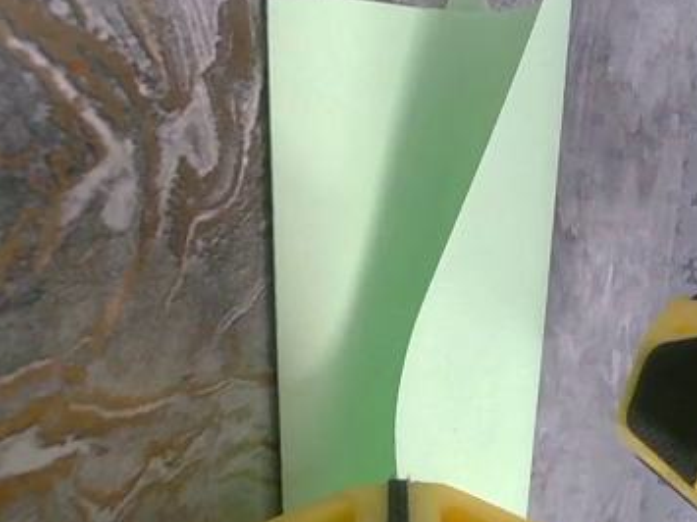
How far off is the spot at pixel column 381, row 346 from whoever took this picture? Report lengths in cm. 11.0
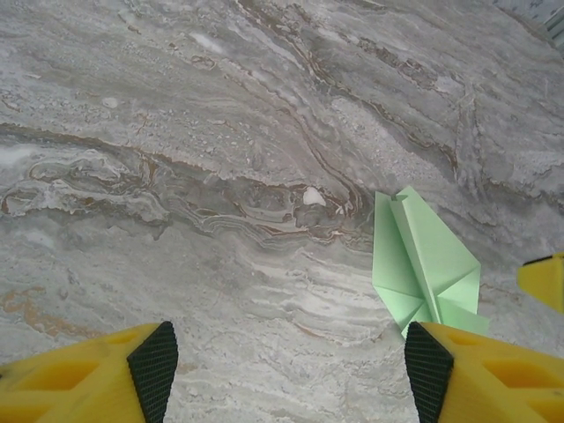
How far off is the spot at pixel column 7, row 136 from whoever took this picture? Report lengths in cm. 23.0
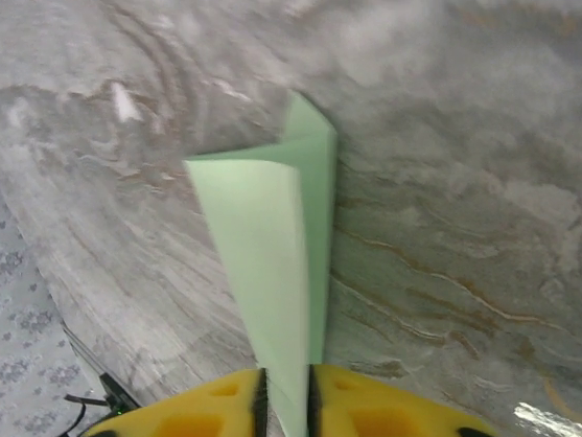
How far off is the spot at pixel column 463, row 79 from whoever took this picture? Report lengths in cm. 7.5
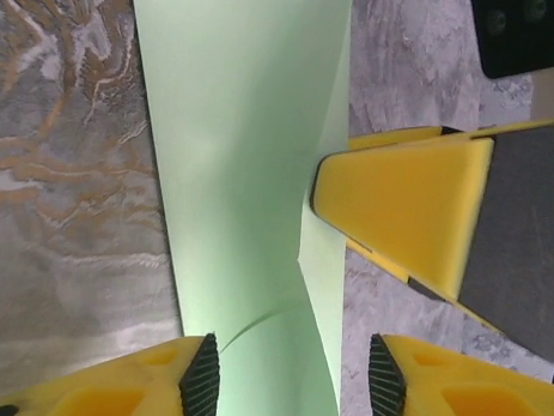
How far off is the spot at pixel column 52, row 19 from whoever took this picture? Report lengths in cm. 8.2
